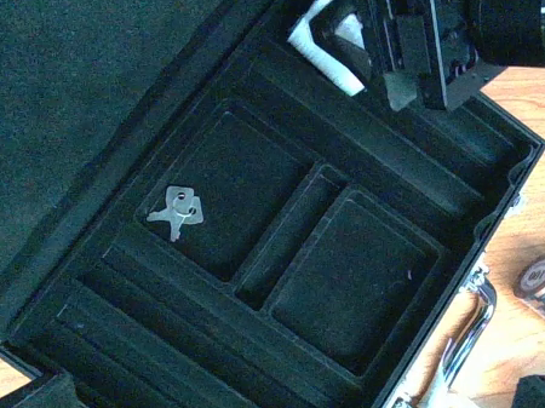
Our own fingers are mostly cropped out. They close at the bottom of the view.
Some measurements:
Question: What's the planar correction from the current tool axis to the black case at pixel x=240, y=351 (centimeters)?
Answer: Go 3.2 centimeters left and 11.0 centimeters down.

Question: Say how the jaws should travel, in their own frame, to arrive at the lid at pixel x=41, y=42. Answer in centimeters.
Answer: It's 11.0 centimeters left, 6.1 centimeters up and 14.7 centimeters forward.

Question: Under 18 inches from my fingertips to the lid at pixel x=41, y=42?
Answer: yes

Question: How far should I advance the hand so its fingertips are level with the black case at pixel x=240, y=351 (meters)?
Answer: Around 0.154 meters to go.

